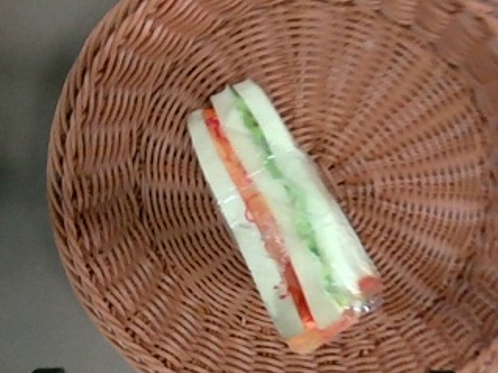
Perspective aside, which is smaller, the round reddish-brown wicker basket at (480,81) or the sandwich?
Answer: sandwich
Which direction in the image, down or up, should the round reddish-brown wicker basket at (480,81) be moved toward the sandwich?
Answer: down
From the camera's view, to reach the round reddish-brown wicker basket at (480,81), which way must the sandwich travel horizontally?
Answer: right
